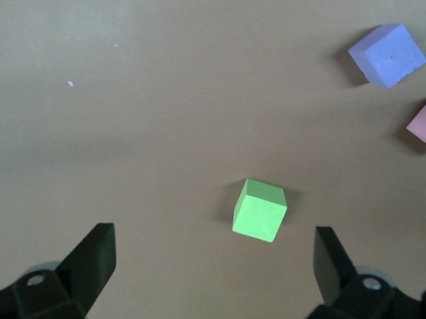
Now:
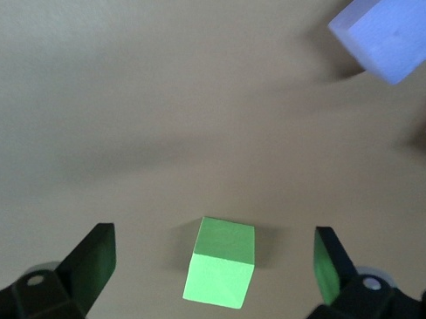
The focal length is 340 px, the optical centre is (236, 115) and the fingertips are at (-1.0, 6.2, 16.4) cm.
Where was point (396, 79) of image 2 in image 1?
[390, 84]
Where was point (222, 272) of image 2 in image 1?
[263, 211]
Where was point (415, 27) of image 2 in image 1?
[402, 54]
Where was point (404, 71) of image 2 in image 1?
[395, 79]
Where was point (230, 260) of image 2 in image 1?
[270, 201]
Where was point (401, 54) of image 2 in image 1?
[394, 69]
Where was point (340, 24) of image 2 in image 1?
[357, 50]
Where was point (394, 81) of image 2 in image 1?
[389, 85]
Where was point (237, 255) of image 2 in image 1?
[275, 200]
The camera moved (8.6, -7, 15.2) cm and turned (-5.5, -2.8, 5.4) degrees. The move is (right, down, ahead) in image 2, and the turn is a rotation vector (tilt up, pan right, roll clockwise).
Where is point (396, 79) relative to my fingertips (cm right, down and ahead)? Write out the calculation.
Match in image 1: (390, 84)
Lens distortion: small
Corrected for the turn = (390, 84) rotated by (5.5, 2.8, -5.4) degrees = (408, 34)
Disparity in y = 34 − 79 = -45 px
Pixels from centre = 34 − 115 = -81 px
Depth = (focal length × move down − pixels from centre × move ahead) ÷ disparity = (340 × (-7) − (-81) × 15.2) ÷ (-45) = (-2380 − (-1231.2)) ÷ (-45) = -1148.8 ÷ (-45) = 25.5 cm
Right of the camera ≈ 12.2 cm
Down from the camera ≈ -2.7 cm
From the fingertips = (right, down, depth) − fingertips = (12.2, -2.7, 25.5) − (-1.0, 6.2, 16.4) = (13.2, -8.9, 9.1) cm
Between the fingers? no
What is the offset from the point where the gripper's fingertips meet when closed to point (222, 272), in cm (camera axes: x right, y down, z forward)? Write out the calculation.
Match in image 1: (263, 211)
Lens distortion: small
Corrected for the turn = (263, 211) rotated by (5.5, 2.8, -5.4) degrees = (286, 173)
Disparity in y = 173 − 272 = -99 px
Pixels from centre = 173 − 115 = 58 px
Depth = (focal length × move down − pixels from centre × move ahead) ÷ disparity = (340 × (-7) − 58 × 15.2) ÷ (-99) = (-2380 − 881.6) ÷ (-99) = -3261.6 ÷ (-99) = 32.9 cm
Right of the camera ≈ -1.4 cm
Down from the camera ≈ 15.4 cm
From the fingertips = (right, down, depth) − fingertips = (-1.4, 15.4, 32.9) − (-1.0, 6.2, 16.4) = (-0.4, 9.2, 16.5) cm
Between the fingers? no
